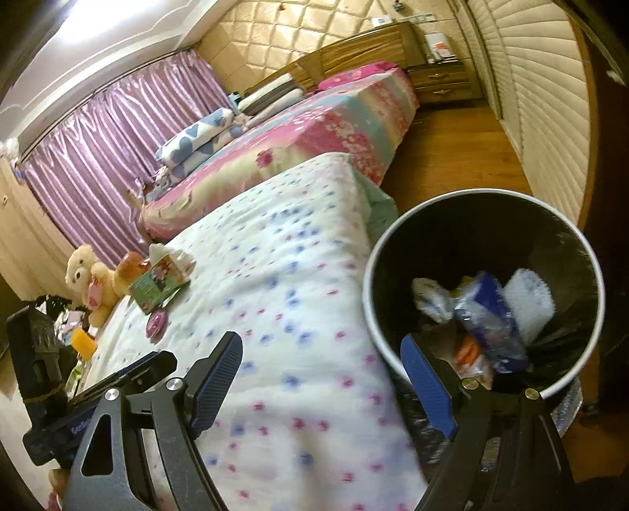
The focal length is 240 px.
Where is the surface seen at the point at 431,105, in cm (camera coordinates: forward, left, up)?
(149.5, -92.3, 135.5)

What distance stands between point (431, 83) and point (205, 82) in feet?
8.777

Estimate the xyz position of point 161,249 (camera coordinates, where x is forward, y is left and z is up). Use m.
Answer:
(0.307, 0.238, 0.032)

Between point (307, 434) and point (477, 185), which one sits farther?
point (477, 185)

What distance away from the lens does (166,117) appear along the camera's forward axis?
74.41 inches

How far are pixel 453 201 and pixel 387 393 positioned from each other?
0.576 feet

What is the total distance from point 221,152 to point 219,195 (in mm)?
610

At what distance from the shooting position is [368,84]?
0.967 metres

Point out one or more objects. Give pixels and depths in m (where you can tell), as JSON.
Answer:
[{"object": "plush toy", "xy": [84, 275]}, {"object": "black-lined trash bin", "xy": [471, 236], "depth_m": 0.208}, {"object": "wooden floor", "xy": [452, 157], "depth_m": 1.005}]

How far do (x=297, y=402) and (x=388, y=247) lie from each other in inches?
5.38

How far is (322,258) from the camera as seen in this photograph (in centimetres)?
19.1

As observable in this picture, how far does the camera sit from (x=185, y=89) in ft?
6.506

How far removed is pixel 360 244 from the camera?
0.217m

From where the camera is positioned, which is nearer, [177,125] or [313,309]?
[313,309]

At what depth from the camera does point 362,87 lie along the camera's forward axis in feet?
3.014

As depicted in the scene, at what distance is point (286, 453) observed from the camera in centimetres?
10.1

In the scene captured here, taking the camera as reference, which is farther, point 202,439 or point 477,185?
point 477,185

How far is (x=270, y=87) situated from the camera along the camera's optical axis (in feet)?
4.879
